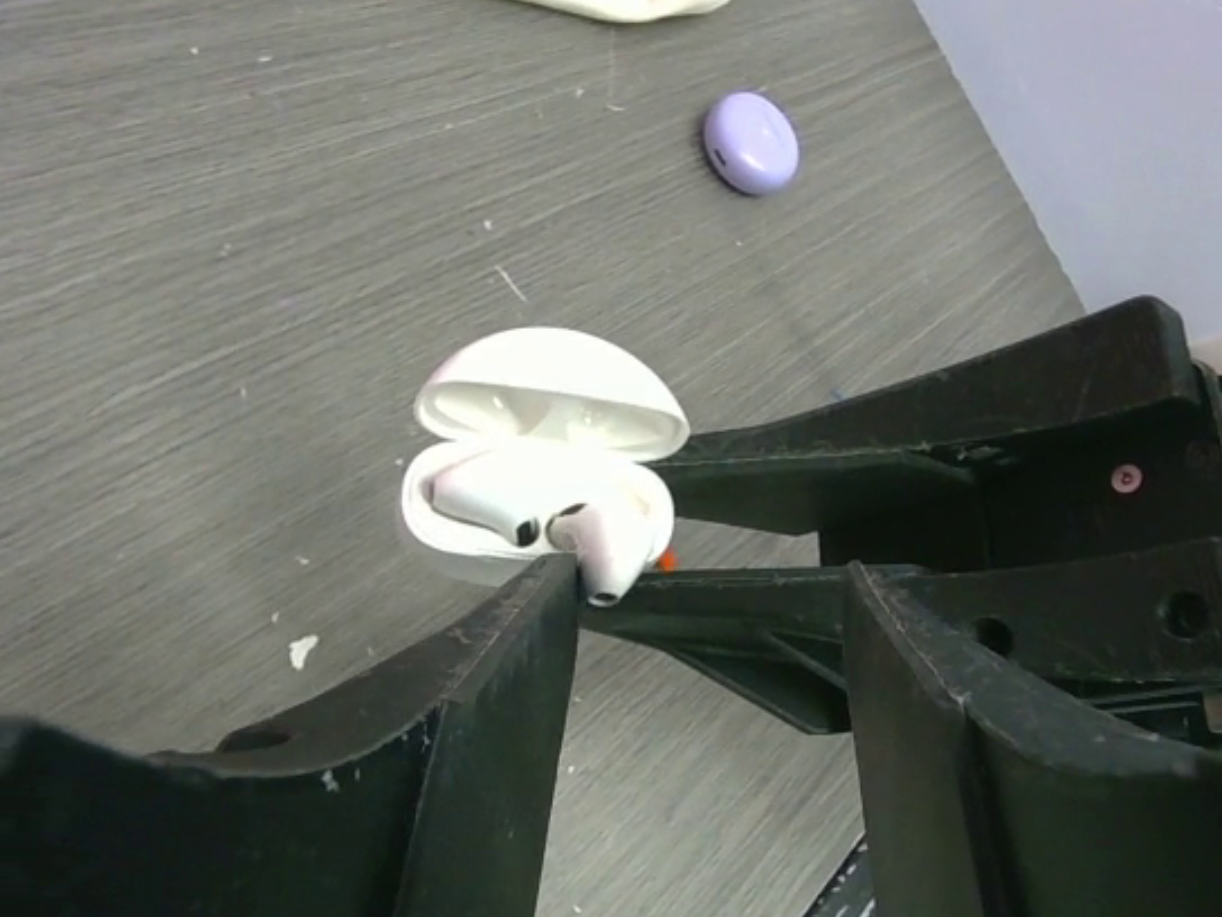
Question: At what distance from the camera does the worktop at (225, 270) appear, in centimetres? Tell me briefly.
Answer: The worktop at (225, 270) sits 27.7 cm from the camera.

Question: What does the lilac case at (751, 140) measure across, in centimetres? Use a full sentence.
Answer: The real width of the lilac case at (751, 140) is roughly 5.0 cm.

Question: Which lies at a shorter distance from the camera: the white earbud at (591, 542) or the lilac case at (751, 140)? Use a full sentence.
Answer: Between the white earbud at (591, 542) and the lilac case at (751, 140), the one more in the foreground is the white earbud.

